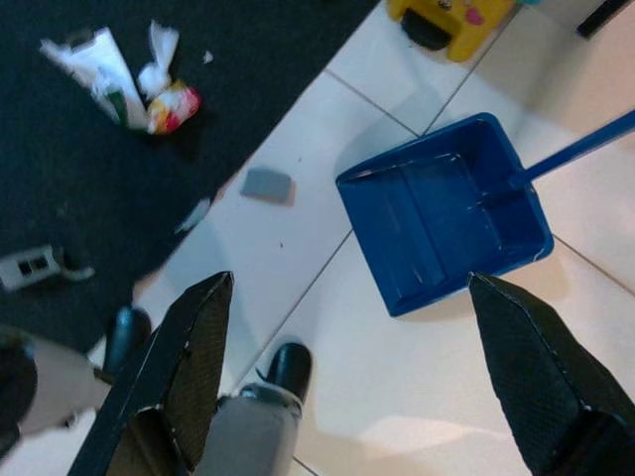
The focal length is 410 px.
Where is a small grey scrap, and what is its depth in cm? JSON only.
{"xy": [267, 183], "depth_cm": 73.0}
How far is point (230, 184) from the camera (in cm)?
72.6
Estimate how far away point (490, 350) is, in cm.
10.3
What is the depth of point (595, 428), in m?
0.067
